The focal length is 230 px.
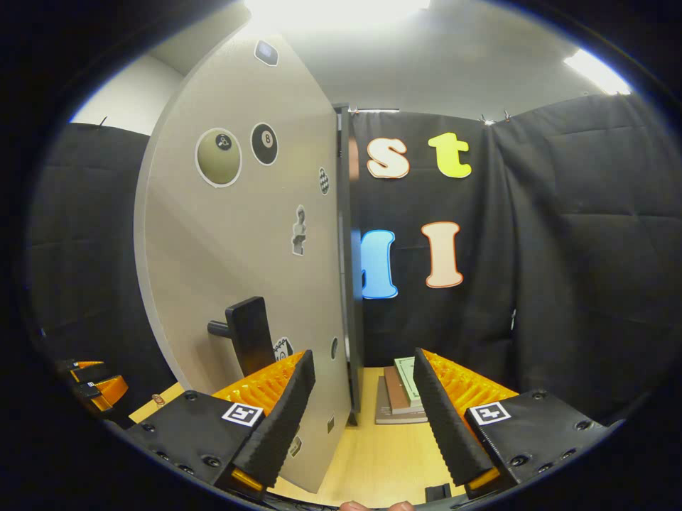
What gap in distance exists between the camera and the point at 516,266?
27.25 inches

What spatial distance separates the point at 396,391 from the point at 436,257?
21.89 inches

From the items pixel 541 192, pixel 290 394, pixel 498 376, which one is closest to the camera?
pixel 290 394

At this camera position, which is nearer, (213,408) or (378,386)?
(213,408)

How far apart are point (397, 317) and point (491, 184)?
0.739 m

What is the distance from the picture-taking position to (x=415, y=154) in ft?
2.714

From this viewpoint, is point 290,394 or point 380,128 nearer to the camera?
point 290,394

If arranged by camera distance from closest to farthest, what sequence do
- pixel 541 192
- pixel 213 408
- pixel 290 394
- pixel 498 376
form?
pixel 213 408
pixel 290 394
pixel 541 192
pixel 498 376

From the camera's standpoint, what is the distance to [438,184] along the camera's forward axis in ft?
2.648

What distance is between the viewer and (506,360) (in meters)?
0.674

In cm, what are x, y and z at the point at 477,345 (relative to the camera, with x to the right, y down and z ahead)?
(56.5, 43.0, 75.5)

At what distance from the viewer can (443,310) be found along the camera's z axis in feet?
2.606

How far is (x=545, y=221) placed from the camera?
564mm

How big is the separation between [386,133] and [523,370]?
126.7cm

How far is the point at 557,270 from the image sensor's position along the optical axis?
514 mm

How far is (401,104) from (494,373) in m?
1.552

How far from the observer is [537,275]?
596mm

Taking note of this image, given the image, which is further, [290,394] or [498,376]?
[498,376]

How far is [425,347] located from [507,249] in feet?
1.839

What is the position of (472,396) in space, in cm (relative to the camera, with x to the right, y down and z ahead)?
(5.9, 7.4, 7.2)

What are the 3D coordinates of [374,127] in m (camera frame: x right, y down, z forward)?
(0.131, -0.649, 0.853)

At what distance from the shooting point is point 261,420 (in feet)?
0.205

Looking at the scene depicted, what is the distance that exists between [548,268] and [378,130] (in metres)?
0.936
